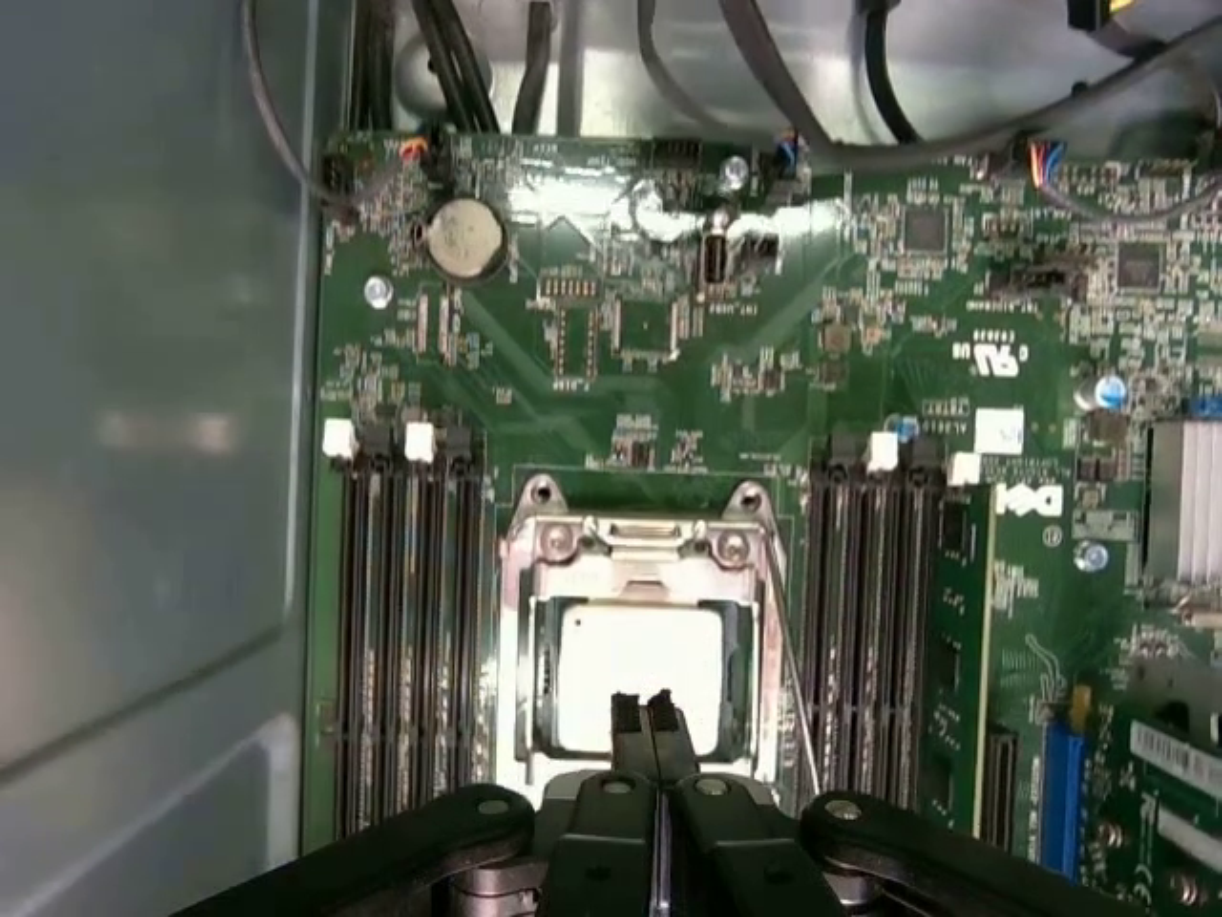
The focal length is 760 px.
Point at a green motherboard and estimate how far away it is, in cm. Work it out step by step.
Position in the image: (596, 333)
Edge pixels: (314, 491), (1147, 539)
Size in the image = √((1147 - 314)² + (539 - 491)²) = 834 px
Actual size ≈ 22.8 cm
Distance = focal length · actual size / size in the image = 760 · 22.8 / 834 = 20.8 cm
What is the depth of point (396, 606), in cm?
20.6
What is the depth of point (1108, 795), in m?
0.187
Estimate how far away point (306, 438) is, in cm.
20.5
